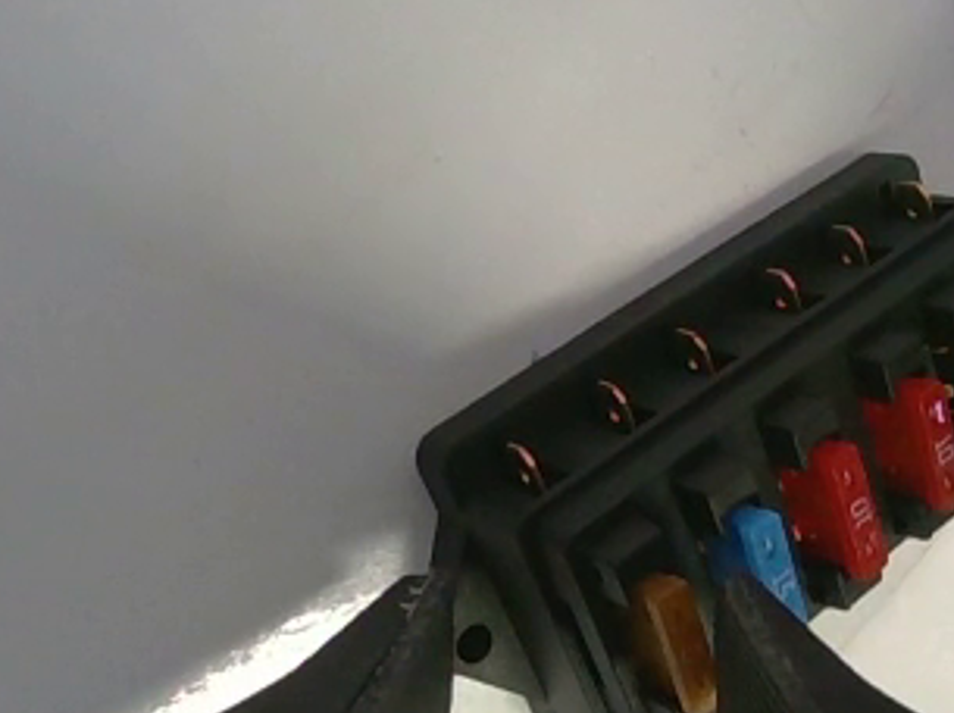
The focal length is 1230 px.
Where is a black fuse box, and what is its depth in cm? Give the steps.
Pixel: (792, 404)
Edges: (645, 294), (854, 602)
Size in pixels = √((854 - 645)² + (602 - 294)²) = 372 px
True size ≈ 5.1 cm
Depth = focal length × true size / size in pixels = 1230 × 5.1 / 372 = 16.9 cm
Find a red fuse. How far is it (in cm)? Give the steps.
Pixel: (827, 498)
Edges: (814, 447), (851, 576)
Size in pixels = √((851 - 814)² + (576 - 447)²) = 134 px
True size ≈ 1.8 cm
Depth = focal length × true size / size in pixels = 1230 × 1.8 / 134 = 16.5 cm
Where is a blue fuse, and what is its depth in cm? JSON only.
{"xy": [752, 545], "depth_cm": 14.9}
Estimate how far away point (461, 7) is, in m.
0.153
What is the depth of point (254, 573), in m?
0.152
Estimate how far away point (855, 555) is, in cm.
15.9
